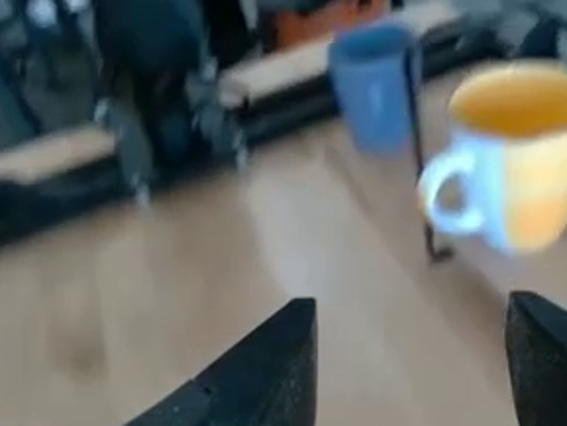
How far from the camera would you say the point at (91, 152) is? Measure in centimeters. Roughly 74.1 centimeters
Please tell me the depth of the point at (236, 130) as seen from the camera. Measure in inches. Roughly 26.8 inches
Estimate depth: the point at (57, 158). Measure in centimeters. Roughly 74.8 centimeters
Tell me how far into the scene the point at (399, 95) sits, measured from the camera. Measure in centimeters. Roughly 59.2 centimeters
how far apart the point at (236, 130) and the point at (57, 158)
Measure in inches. Roughly 8.5 inches
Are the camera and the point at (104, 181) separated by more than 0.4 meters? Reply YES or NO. YES
